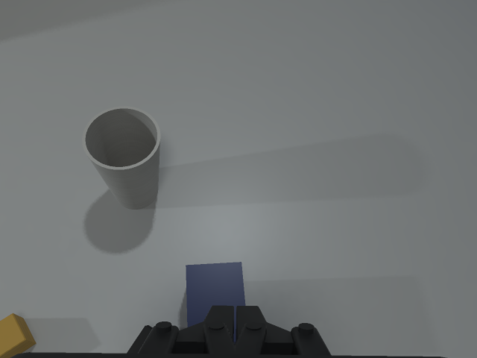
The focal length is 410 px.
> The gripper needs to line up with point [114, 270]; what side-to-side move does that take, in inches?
5.2in to the left.
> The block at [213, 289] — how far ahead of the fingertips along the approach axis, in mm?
229mm.
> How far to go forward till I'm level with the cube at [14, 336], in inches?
9.1in.
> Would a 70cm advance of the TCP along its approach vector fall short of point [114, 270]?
No.
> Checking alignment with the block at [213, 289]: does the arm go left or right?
Left.
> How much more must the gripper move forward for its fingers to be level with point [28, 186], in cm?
34.6cm.
